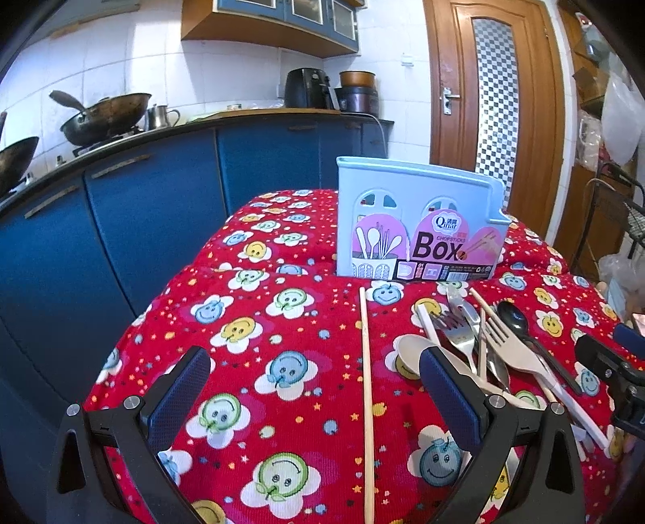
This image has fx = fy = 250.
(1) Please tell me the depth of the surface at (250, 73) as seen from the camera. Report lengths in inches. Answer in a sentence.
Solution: From the lens, the surface at (250, 73) is about 39.1 inches away.
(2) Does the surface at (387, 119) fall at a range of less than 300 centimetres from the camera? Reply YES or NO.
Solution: YES
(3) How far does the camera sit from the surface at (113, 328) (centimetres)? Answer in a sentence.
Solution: Measured from the camera, the surface at (113, 328) is 49.4 centimetres away.
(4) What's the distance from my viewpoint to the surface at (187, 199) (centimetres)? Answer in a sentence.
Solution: From the lens, the surface at (187, 199) is about 58.8 centimetres away.
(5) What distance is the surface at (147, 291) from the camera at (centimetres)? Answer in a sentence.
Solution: The surface at (147, 291) is at a depth of 56.5 centimetres.
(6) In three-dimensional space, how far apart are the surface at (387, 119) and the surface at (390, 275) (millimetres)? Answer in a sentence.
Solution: The distance of the surface at (387, 119) from the surface at (390, 275) is about 1573 millimetres.
